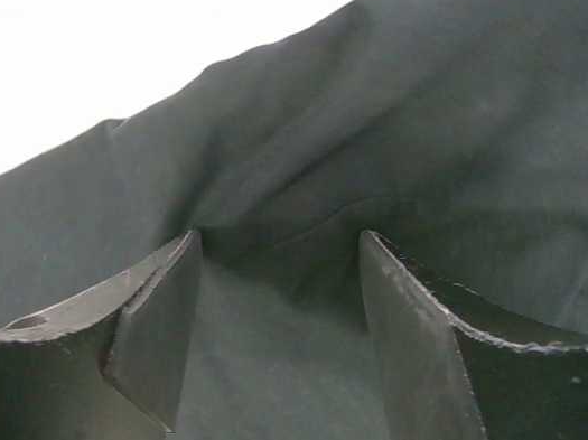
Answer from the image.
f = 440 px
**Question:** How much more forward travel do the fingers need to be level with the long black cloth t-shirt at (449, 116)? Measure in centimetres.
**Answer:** The forward offset of the long black cloth t-shirt at (449, 116) from the gripper's fingertips along the gripper's pointing direction is 1.6 centimetres.

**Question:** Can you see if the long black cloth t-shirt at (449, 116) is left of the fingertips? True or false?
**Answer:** false

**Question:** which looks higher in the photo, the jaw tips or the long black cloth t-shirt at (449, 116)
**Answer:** In the photo, the long black cloth t-shirt at (449, 116) appears higher than the jaw tips.

